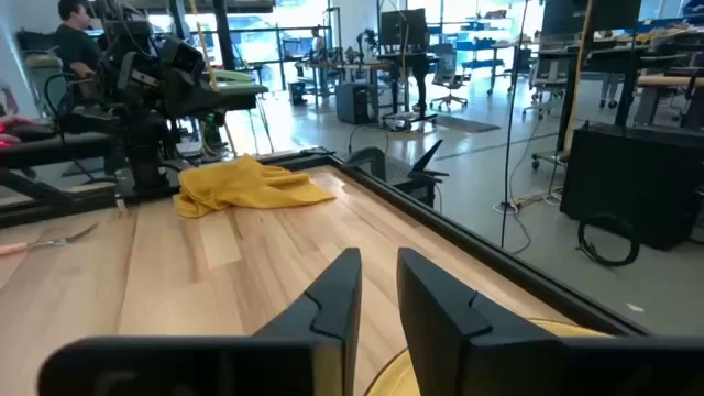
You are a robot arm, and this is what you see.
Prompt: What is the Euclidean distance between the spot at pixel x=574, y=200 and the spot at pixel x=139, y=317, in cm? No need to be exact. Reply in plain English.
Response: The vector from the spot at pixel x=574, y=200 to the spot at pixel x=139, y=317 has a length of 242 centimetres.

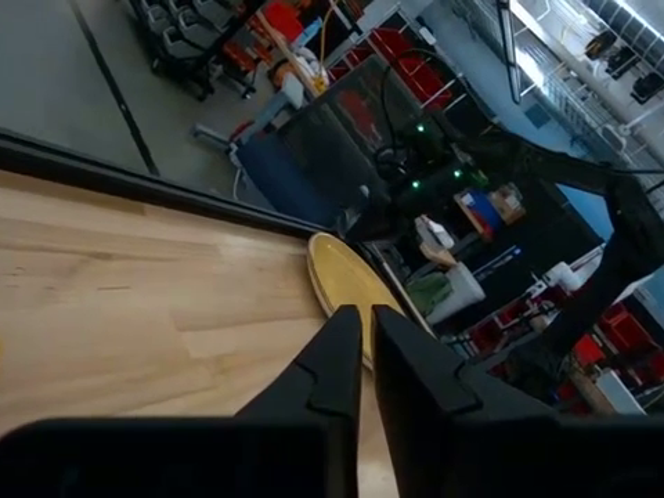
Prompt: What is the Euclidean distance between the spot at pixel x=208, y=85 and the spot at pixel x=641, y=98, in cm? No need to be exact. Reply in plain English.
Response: The vector from the spot at pixel x=208, y=85 to the spot at pixel x=641, y=98 has a length of 318 centimetres.

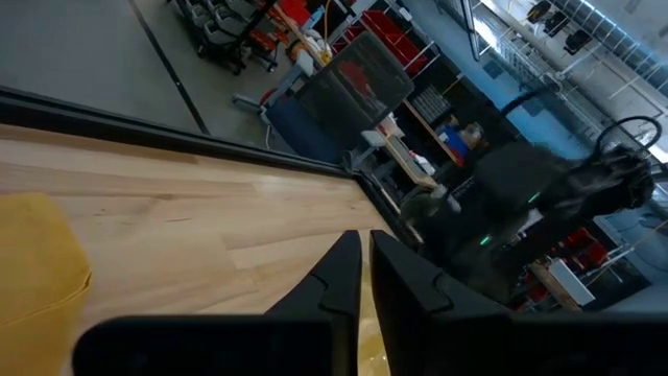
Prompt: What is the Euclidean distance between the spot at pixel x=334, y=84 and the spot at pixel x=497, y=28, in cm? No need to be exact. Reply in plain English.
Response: The vector from the spot at pixel x=334, y=84 to the spot at pixel x=497, y=28 has a length of 289 centimetres.

